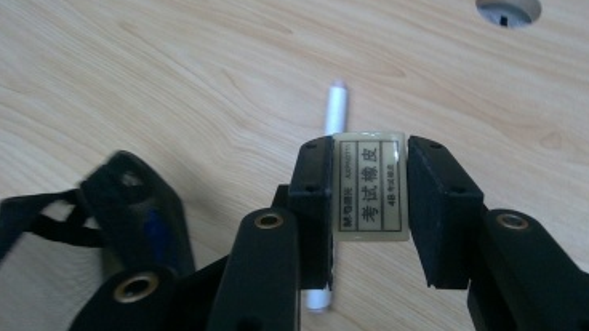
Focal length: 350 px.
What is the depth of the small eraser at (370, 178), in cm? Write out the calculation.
Physical size ≈ 3.2 cm
Opposite edges: (370, 131), (370, 240)
Apparent size = 240 - 131 = 109 px
Depth = focal length · physical size / apparent size = 350 · 3.2 / 109 = 10.3 cm
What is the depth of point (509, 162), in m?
0.214
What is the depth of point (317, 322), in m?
0.181
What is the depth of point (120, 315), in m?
0.051
